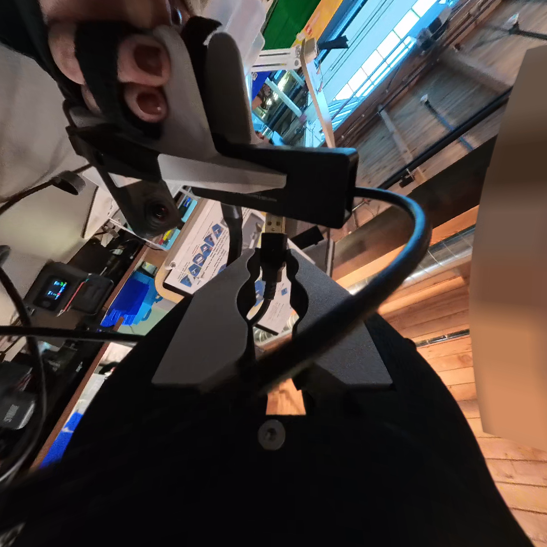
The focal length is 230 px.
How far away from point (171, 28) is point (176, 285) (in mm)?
511

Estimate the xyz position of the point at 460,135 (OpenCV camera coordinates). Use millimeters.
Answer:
(2298, -1707, 2871)

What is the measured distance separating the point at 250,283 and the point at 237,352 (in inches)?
1.55

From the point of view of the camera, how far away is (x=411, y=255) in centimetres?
6.3

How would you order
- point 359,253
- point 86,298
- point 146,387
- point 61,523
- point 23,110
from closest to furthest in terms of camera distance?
point 61,523
point 146,387
point 23,110
point 86,298
point 359,253

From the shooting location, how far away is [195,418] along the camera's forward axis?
0.06 meters

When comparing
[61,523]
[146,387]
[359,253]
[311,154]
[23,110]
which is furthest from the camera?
[359,253]

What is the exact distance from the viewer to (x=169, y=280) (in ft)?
1.76

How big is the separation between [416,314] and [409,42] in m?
5.37

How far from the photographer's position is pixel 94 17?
0.10 metres

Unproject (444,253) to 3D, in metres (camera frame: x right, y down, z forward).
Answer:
(1.418, -0.169, 1.939)

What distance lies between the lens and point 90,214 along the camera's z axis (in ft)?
1.36

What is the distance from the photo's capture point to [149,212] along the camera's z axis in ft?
0.69

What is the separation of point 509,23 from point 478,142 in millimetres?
2204

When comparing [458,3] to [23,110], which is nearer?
[23,110]

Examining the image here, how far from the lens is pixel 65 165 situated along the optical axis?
0.27 meters

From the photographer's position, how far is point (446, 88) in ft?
13.20

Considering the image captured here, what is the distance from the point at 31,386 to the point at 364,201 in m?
4.54

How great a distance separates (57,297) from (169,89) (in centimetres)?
42.4

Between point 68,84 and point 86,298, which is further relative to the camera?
point 86,298

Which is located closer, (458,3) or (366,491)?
(366,491)

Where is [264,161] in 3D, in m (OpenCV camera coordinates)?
(-0.004, -0.052, 0.107)

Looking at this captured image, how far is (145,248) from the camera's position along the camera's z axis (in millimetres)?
1902
